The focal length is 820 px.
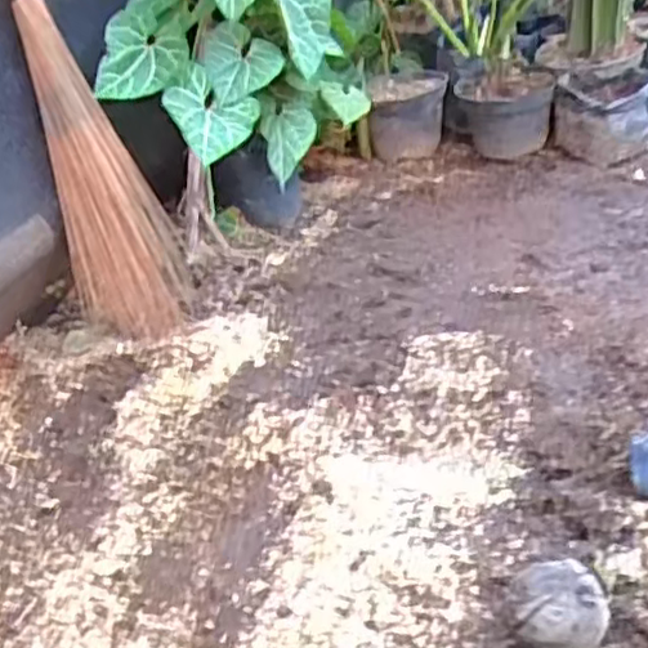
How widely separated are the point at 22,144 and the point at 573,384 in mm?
762

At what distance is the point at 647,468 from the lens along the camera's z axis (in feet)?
2.670

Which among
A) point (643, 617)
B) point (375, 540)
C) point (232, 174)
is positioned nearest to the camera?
point (643, 617)

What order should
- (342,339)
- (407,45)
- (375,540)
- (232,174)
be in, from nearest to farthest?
(375,540)
(342,339)
(232,174)
(407,45)

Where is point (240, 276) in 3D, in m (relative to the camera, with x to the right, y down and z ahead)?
(-0.134, -0.076, 1.302)

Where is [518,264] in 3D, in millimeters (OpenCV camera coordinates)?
(309, -94, 1324)

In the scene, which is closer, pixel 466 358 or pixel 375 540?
pixel 375 540

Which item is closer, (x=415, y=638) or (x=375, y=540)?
(x=415, y=638)

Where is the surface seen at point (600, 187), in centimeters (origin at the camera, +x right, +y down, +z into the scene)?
(49.6, -24.5, 150.5)

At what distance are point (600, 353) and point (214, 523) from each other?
542 millimetres

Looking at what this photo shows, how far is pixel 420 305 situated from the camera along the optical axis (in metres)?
1.212

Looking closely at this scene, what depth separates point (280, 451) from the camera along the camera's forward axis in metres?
0.962

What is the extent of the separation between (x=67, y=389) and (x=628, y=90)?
1181mm

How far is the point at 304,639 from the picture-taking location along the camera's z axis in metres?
0.711

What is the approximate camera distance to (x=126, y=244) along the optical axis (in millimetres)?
1105

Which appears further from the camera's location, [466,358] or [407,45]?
[407,45]

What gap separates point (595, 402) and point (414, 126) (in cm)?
90.5

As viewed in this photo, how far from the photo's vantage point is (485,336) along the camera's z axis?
1129mm

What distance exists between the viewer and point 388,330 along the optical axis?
1168 millimetres

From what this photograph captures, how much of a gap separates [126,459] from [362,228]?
2.187ft

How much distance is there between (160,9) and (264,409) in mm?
652

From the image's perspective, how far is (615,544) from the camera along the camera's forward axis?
77.6 centimetres

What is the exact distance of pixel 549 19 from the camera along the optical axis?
6.979 ft
